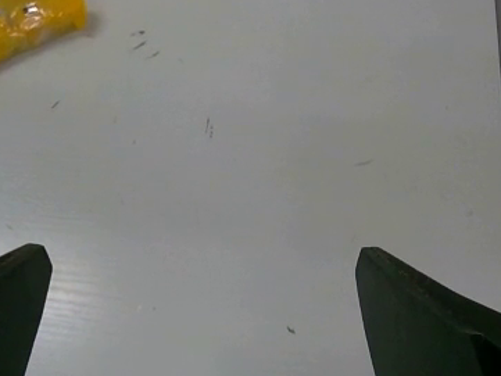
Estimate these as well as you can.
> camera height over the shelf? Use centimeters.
roughly 38.4 cm
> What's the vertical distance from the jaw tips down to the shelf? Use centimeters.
roughly 23.5 cm
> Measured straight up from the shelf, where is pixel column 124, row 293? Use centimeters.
roughly 0.0 cm
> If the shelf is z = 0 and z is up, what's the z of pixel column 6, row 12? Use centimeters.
roughly 2.6 cm
